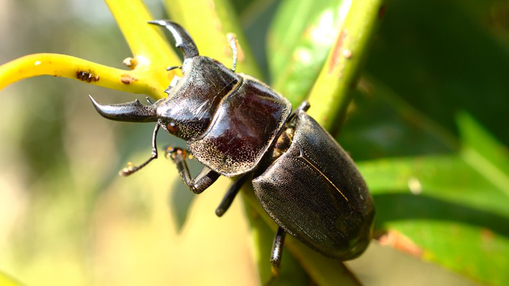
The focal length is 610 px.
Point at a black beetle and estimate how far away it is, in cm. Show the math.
Pixel: (257, 151)
Edge pixels: (149, 22), (370, 236)
Span in pixels = √((370 − 149)² + (236 − 22)²) = 308 px
Actual span ≈ 4.2 cm
Distance = focal length × actual span / span in pixels = 610 × 4.2 / 308 = 8.3 cm
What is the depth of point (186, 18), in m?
0.076
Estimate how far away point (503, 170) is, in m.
0.104
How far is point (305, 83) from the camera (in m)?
0.086
